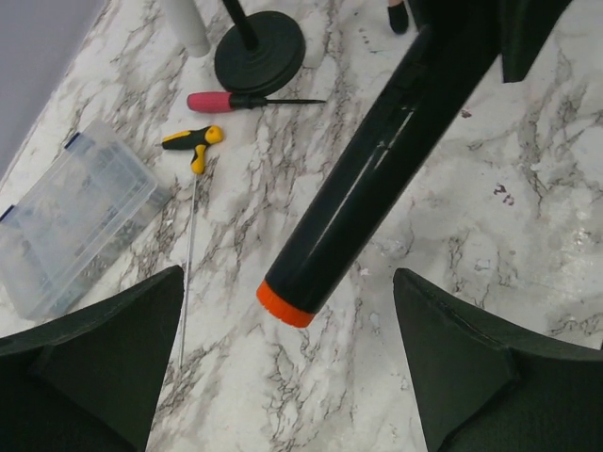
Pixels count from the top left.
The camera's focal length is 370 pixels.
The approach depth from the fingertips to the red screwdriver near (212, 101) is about 30 cm.
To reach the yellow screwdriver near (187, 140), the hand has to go left.
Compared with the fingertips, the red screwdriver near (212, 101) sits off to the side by 10 cm to the left.
